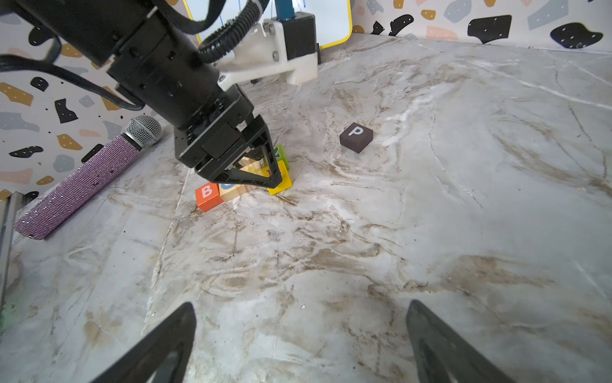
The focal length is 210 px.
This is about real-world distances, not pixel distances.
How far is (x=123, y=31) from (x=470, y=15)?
0.479m

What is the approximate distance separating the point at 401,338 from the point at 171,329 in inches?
5.96

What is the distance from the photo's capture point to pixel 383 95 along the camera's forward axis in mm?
317

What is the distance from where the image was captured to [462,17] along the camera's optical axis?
0.358m

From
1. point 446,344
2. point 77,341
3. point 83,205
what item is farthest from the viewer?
point 83,205

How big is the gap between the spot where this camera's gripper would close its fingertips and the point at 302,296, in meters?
0.099

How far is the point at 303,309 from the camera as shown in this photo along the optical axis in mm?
182

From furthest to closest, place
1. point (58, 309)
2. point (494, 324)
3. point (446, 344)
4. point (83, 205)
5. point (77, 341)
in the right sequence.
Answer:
1. point (83, 205)
2. point (58, 309)
3. point (77, 341)
4. point (494, 324)
5. point (446, 344)

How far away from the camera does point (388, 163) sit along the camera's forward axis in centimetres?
24.6

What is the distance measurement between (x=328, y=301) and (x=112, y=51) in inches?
8.60

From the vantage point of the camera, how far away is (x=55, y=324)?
9.22 inches

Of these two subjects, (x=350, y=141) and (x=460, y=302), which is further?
(x=350, y=141)

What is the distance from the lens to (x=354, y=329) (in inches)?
6.48

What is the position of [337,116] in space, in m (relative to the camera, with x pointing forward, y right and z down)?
(0.315, 0.053, -0.100)

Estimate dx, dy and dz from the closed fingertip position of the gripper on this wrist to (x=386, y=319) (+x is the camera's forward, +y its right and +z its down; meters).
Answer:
(0.068, 0.064, 0.041)

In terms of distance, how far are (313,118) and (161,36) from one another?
222 millimetres

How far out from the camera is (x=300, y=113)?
345 mm

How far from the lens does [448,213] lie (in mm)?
197

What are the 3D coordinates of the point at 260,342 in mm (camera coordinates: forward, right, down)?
(176, -34, 116)

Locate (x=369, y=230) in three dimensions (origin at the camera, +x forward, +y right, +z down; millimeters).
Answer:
(206, 66, 37)

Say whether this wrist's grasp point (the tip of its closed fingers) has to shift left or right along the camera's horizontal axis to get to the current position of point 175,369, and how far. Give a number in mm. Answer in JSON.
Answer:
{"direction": "left", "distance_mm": 49}

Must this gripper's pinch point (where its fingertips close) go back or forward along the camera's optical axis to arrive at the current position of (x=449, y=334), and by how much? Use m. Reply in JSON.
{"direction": "back", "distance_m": 0.023}

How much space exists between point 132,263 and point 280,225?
7.36 inches

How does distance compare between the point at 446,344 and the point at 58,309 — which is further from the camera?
the point at 58,309

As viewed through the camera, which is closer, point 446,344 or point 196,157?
point 446,344

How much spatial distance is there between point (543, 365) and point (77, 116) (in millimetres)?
746

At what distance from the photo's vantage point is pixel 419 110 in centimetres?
28.0
